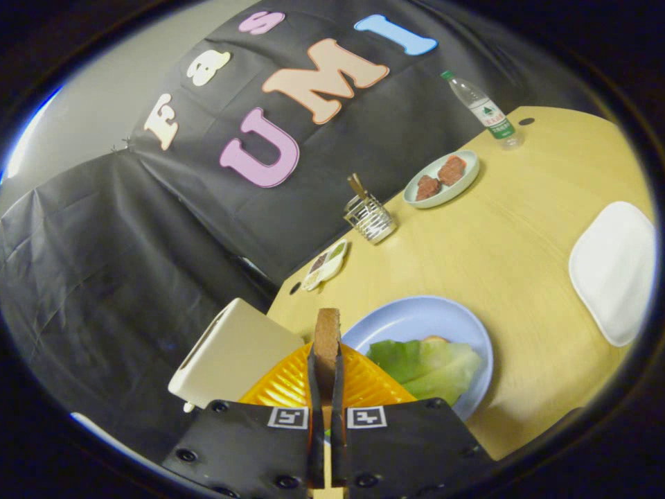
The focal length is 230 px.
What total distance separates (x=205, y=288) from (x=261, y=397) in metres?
0.93

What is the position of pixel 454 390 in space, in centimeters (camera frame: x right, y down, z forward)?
(9.3, 12.1, 12.1)

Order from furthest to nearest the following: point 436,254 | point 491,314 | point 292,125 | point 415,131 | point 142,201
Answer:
point 142,201 → point 292,125 → point 415,131 → point 436,254 → point 491,314

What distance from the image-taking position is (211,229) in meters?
1.04

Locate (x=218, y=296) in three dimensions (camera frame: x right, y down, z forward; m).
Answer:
(-0.488, 0.229, 0.868)

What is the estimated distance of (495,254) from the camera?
0.23m

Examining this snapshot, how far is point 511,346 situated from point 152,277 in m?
1.06

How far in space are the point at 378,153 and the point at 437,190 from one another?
0.36 m

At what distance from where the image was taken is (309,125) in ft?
2.34

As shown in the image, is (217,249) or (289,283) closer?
(289,283)

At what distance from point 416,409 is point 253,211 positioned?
101.2cm

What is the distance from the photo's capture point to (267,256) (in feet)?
3.51

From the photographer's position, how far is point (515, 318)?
0.15 m

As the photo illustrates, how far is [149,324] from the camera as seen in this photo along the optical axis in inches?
23.73

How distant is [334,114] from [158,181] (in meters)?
1.01

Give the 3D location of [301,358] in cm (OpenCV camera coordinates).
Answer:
(-1.8, 7.2, 11.6)

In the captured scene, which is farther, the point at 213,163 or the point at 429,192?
the point at 213,163

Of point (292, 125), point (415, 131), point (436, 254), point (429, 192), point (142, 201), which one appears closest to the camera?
point (436, 254)

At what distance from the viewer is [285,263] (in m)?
1.06

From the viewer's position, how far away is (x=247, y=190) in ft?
2.98

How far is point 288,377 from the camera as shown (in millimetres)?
96

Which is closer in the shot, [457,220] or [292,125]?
[457,220]

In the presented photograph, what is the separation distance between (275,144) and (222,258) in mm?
633
